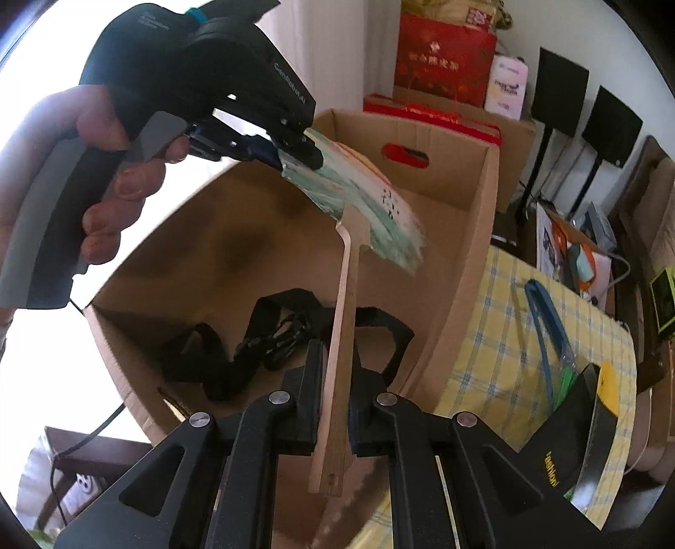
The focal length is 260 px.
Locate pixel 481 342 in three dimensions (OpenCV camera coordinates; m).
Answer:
(0.148, 0.061, 0.219)

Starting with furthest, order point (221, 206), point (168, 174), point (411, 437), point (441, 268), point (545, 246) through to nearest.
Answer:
point (545, 246)
point (168, 174)
point (441, 268)
point (221, 206)
point (411, 437)

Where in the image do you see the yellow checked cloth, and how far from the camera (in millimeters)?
(506, 330), 224 millimeters

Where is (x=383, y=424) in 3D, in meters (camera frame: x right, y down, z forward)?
(0.016, 0.045, 0.071)

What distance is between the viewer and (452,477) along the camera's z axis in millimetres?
52

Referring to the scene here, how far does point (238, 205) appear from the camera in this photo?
25.4 cm

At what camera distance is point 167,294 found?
21.3 centimetres

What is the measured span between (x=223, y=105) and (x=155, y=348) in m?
0.23

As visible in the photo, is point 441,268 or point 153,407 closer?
point 153,407

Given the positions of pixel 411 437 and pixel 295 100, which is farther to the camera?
pixel 295 100

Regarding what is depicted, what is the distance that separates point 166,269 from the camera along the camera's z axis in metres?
0.20

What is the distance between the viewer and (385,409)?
0.239ft

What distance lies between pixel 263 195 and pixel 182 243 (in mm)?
110

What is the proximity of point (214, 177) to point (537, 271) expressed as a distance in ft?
1.30

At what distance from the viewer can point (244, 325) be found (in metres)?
0.24

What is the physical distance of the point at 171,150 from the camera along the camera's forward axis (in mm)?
94

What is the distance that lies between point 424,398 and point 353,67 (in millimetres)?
467

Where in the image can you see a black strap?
(274, 338)

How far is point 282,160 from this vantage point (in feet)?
0.58

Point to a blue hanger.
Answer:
(544, 312)
